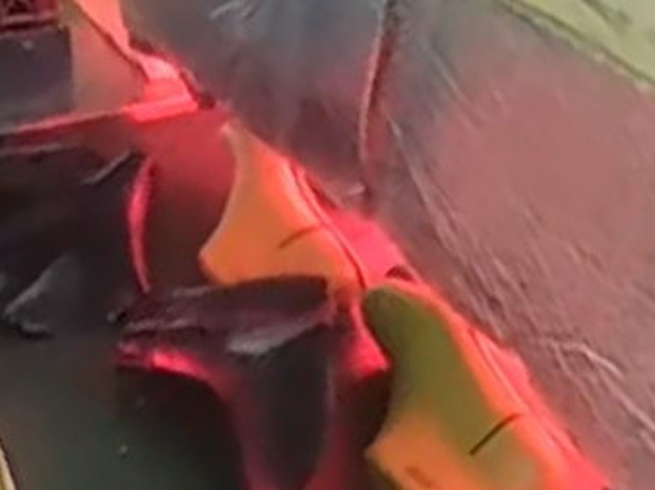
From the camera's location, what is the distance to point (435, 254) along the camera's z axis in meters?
1.068

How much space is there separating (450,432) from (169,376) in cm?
22.0

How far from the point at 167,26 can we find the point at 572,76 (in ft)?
2.027

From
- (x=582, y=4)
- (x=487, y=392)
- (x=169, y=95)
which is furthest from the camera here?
(x=169, y=95)

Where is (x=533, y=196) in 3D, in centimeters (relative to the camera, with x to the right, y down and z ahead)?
(13.1, -3.1, 96.3)

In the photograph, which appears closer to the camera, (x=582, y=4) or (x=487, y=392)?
(x=582, y=4)

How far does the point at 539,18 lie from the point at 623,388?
0.234 meters

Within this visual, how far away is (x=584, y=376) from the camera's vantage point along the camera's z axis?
0.939m

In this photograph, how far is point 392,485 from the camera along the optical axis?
1.049 meters

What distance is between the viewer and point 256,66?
48.13 inches

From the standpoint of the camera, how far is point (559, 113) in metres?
0.933

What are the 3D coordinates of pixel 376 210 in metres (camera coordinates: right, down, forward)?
(0.037, -0.026, 1.127)

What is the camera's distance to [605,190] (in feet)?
2.953

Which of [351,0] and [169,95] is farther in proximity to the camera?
[169,95]

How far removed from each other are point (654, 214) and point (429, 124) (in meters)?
0.228

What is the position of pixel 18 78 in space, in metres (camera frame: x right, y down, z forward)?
(-0.349, -0.188, 1.679)

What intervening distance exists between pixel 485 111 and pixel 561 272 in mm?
123

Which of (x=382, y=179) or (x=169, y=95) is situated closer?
(x=382, y=179)

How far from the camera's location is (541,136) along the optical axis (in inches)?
37.33

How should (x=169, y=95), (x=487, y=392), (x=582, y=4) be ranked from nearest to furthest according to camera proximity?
(x=582, y=4) → (x=487, y=392) → (x=169, y=95)

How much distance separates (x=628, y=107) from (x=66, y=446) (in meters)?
0.496

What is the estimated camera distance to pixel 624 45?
2.878 ft

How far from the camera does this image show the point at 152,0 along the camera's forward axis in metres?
1.459
